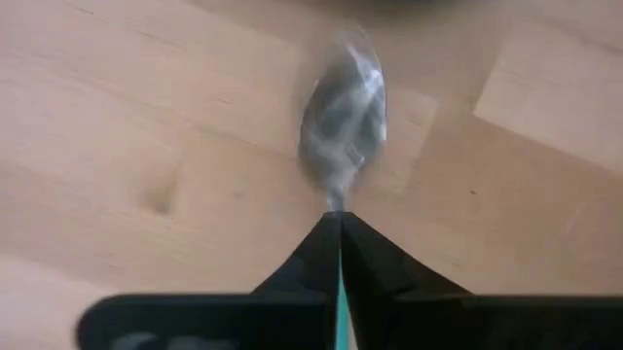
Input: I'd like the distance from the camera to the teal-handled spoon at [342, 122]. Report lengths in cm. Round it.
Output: around 13 centimeters
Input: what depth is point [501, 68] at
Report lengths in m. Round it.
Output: around 0.12 meters
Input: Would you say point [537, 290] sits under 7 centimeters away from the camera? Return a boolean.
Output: false
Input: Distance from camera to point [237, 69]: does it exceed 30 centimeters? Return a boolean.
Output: false
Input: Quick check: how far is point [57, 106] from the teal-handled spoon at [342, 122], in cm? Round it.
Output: around 12 centimeters
